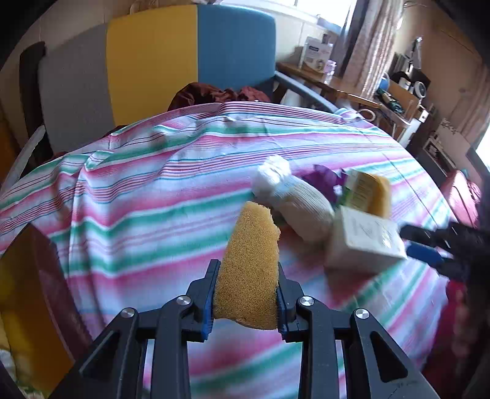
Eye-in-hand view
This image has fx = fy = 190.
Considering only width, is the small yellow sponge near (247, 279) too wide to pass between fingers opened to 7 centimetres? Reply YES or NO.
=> NO
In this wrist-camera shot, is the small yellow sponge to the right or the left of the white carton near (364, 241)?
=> left
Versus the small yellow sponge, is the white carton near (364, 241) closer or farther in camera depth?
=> farther
